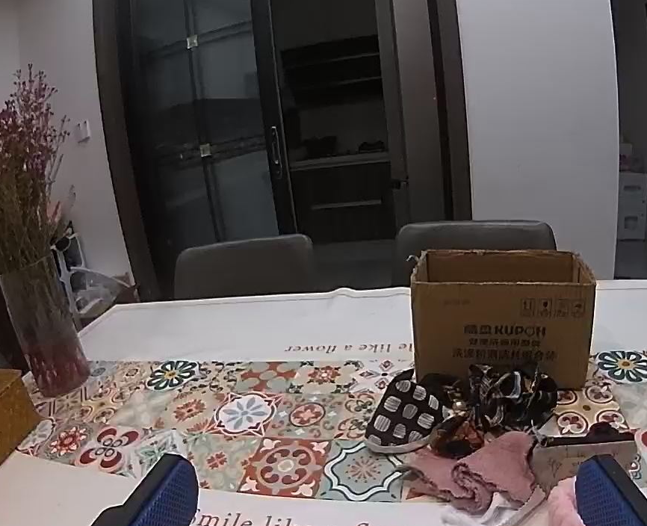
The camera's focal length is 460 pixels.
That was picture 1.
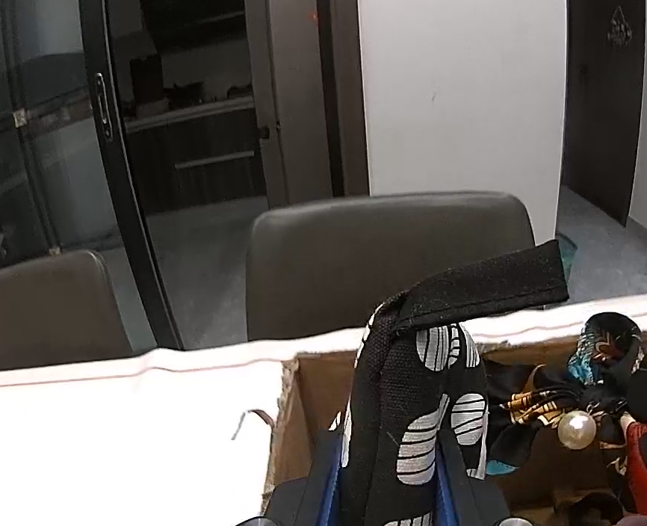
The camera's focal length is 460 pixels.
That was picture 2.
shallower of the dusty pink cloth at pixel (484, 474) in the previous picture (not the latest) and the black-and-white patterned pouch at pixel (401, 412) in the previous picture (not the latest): dusty pink cloth
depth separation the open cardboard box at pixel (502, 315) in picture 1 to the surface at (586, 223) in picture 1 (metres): 1.05
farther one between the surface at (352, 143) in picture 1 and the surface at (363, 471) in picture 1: surface at (352, 143) in picture 1
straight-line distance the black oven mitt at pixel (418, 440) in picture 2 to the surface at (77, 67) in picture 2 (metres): 1.52
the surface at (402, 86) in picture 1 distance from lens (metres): 1.81
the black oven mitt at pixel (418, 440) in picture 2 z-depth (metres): 0.09
